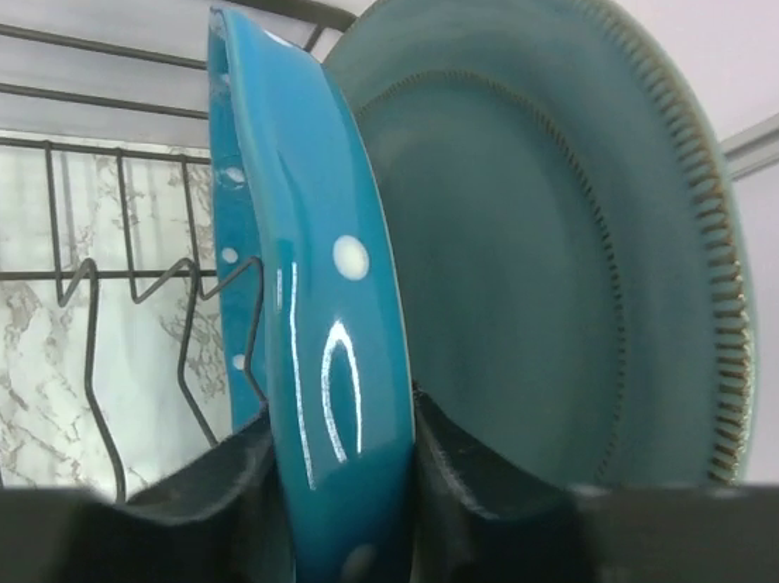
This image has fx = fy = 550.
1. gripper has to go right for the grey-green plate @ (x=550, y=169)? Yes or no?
Yes.
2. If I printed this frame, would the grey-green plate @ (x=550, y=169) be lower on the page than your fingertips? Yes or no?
No.
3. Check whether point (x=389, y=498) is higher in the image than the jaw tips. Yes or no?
No.
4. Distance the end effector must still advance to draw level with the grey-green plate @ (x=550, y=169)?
Approximately 2.7 cm.
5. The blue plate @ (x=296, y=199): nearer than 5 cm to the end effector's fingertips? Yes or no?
No.
